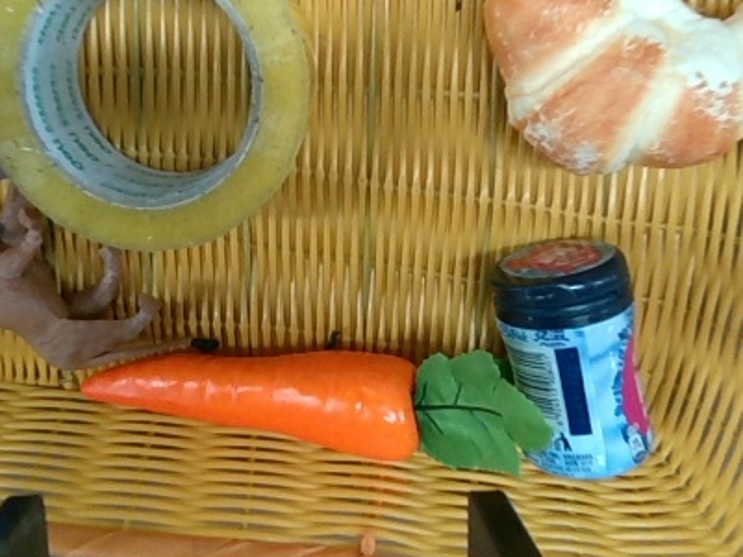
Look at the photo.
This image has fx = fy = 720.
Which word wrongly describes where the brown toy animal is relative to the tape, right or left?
right

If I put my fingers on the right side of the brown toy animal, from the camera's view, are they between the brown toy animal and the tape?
yes

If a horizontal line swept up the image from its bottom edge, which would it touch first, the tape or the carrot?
the carrot

